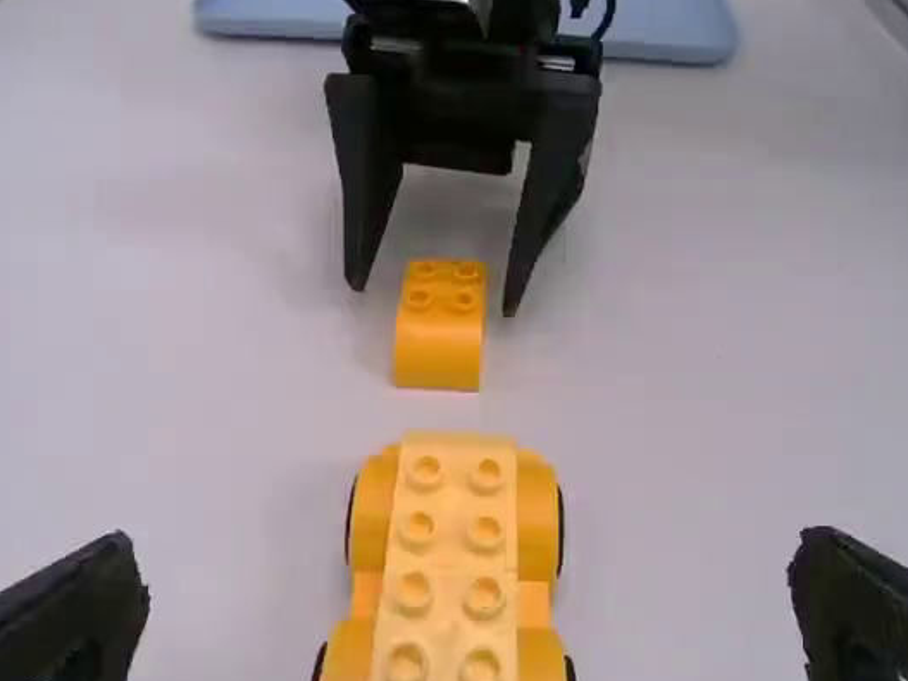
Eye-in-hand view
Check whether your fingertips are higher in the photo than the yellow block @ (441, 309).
No.
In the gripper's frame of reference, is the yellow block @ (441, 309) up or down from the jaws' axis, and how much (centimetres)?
You'd move 3.1 centimetres down.
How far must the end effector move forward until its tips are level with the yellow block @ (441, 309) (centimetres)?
The yellow block @ (441, 309) is 15.3 centimetres ahead.
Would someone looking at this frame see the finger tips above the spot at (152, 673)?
Yes.
